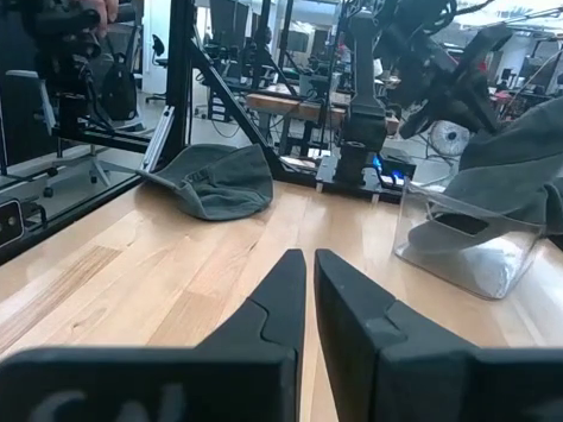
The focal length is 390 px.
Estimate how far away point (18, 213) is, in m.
0.433
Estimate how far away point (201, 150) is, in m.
0.705
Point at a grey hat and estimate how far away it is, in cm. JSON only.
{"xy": [216, 176], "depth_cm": 68.3}
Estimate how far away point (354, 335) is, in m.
0.072
